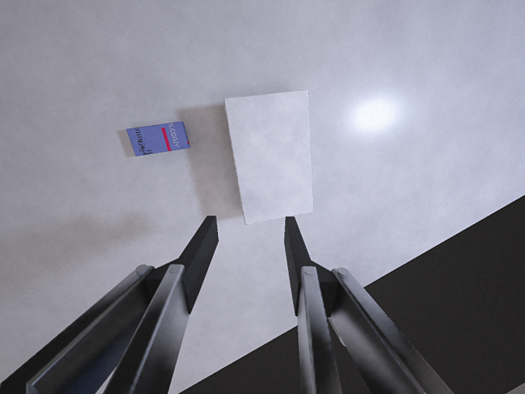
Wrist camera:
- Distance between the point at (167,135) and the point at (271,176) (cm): 11.9 cm
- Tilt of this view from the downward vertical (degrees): 20°
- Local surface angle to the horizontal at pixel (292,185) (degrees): 0°
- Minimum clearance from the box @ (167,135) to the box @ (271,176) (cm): 4.6 cm
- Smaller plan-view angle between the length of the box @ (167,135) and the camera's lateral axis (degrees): 8°
